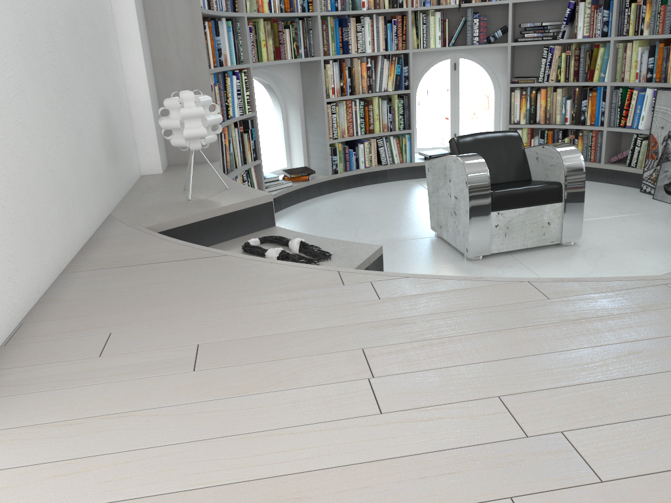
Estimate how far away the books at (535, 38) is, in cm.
553.1
